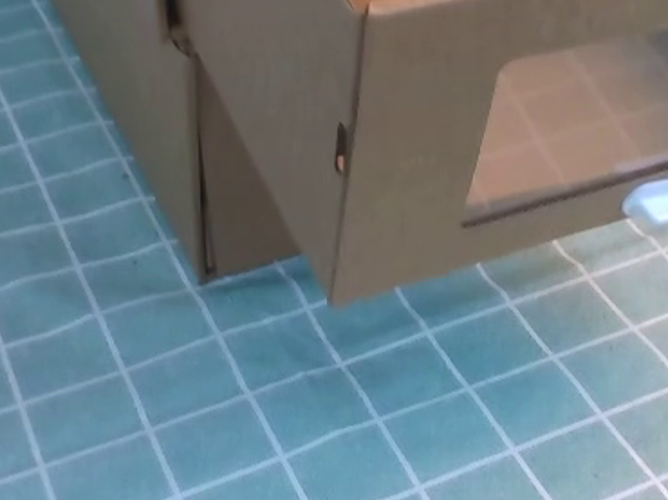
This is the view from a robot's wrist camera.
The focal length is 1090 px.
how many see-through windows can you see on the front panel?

just one

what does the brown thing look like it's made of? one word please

cardboard

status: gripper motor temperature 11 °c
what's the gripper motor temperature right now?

the gripper motor is at 11 °c.

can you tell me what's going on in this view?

a brown box-like structure with a drawer that looks pulled open sits on a teal surface with a white grid pattern. the front of the drawer has a clear window in it, and part of a pale blue object shows at the right edge.

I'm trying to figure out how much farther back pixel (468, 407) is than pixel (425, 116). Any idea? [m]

0.172

